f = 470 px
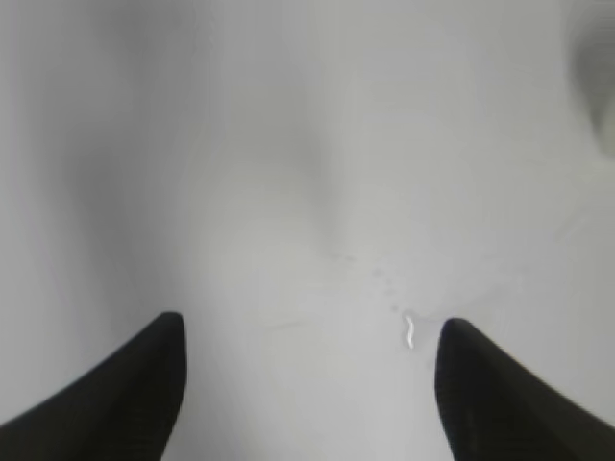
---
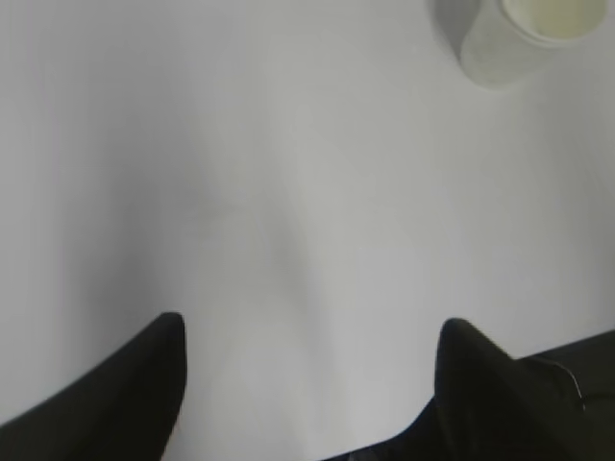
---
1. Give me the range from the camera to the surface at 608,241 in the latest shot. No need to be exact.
The camera is 14in from the surface at 608,241 in the latest shot.
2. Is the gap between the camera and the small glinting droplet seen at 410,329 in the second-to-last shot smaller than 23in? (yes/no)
yes
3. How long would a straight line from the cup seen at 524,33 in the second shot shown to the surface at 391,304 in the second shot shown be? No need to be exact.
They're about 8in apart.
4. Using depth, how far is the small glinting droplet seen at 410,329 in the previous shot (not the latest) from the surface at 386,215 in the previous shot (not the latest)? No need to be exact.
Close to 3in.
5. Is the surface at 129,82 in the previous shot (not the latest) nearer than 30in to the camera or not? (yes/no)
yes
